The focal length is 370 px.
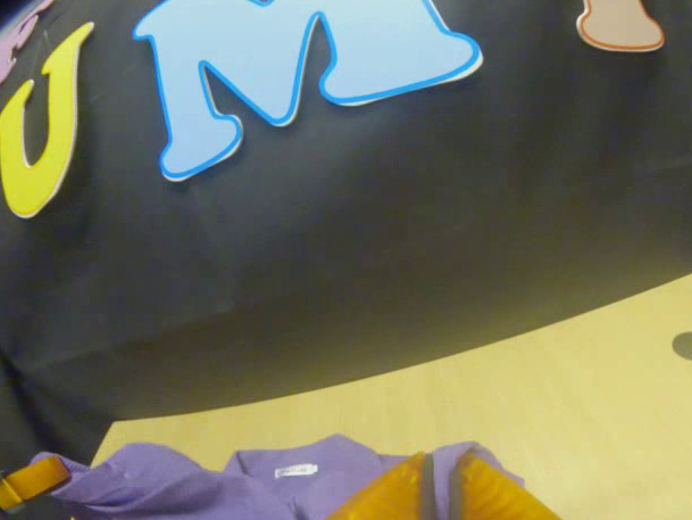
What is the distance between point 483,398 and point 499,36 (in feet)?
1.40

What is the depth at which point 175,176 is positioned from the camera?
0.38 m

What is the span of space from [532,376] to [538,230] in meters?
0.18

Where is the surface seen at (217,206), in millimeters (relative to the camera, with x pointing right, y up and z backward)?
(-143, 67, -383)

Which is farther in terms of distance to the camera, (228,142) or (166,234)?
(166,234)

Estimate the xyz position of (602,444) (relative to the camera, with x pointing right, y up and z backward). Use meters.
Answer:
(0.213, -0.180, -0.219)

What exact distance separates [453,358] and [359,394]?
0.428ft

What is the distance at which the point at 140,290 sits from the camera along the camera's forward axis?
0.44 meters

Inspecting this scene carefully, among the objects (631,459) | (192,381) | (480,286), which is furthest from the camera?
(192,381)

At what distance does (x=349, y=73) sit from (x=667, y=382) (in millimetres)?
466

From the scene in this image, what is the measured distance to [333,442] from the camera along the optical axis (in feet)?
1.18

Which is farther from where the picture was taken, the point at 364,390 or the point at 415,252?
the point at 364,390

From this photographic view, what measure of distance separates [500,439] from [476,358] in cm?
14.0

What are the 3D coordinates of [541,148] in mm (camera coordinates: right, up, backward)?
(189, 135, -317)

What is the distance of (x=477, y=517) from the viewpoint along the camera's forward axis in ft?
0.24

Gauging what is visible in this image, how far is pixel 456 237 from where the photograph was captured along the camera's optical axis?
1.195 ft

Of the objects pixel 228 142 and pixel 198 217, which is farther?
pixel 198 217

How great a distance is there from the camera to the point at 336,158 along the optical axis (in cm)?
34.3

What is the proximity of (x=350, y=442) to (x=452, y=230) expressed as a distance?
10.96 inches

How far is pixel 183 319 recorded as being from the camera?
1.465 ft

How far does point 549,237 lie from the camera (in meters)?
0.36

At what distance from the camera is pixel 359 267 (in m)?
0.39

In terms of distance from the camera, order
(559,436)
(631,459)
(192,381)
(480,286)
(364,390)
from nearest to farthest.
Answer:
(631,459) → (559,436) → (480,286) → (364,390) → (192,381)
